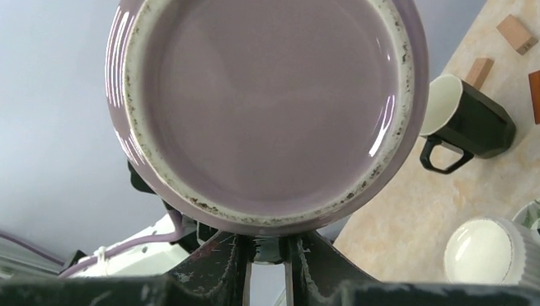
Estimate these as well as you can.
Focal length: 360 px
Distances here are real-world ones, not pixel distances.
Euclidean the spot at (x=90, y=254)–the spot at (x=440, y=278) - 677 millimeters.
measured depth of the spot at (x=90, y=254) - 758 millimeters.
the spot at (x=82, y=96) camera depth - 643 millimeters.
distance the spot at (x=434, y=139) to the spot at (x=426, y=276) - 196 millimeters.
